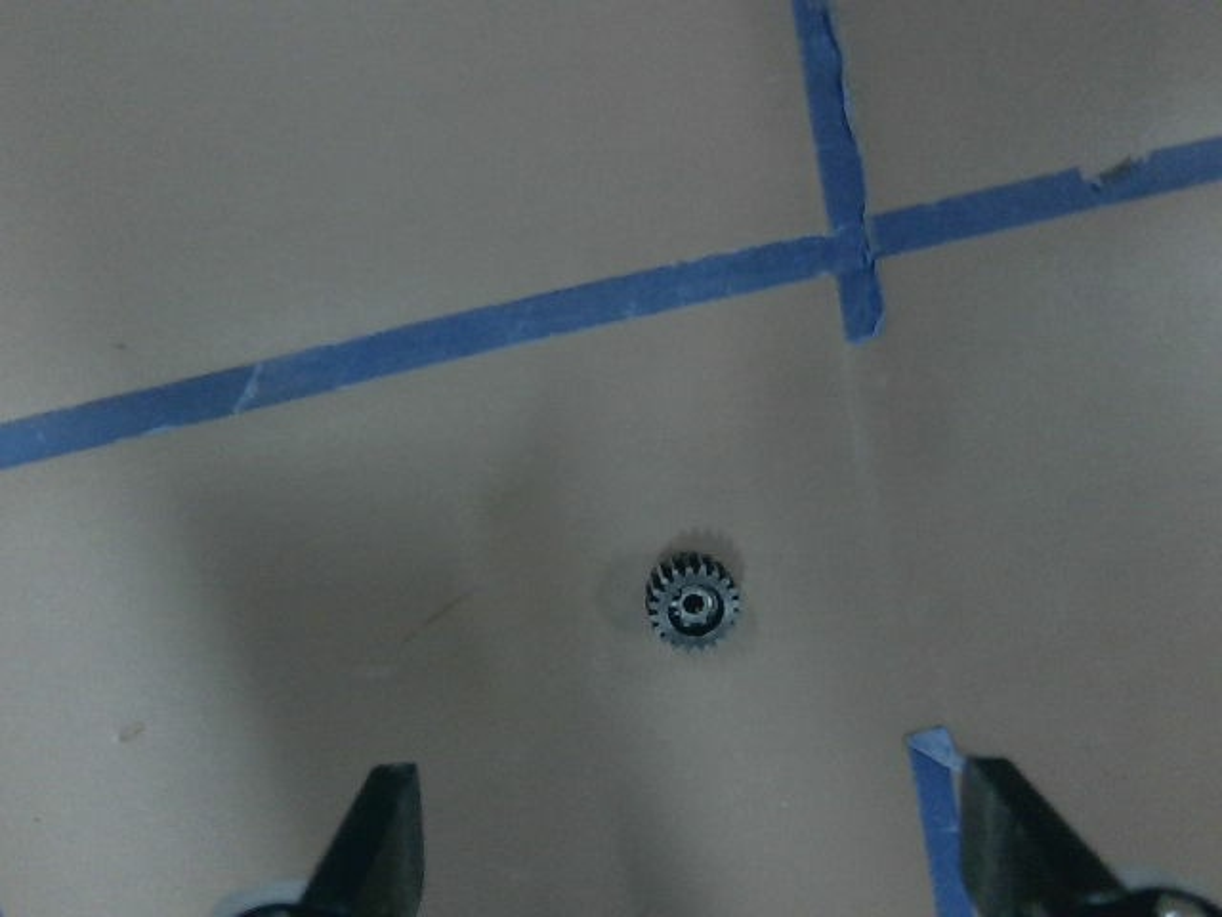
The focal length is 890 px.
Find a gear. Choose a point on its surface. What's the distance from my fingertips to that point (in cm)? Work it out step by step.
Where the fingertips would meet: pixel (684, 779), depth ≈ 16.0 cm
Gear: pixel (694, 606), depth ≈ 21.3 cm
Ahead = object depth − fingertip depth = 21.3 − 16.0 = 5.3 cm
Right of the fingertips ≈ 0.6 cm
Down from the fingertips ≈ -2.3 cm
Straight-line distance = √(ahead² + right² + down²) = √(5.3² + 0.6² + (-2.3)²) = 5.8 cm
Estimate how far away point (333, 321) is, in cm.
19.7
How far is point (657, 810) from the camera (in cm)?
22.6
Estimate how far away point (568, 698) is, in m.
0.22
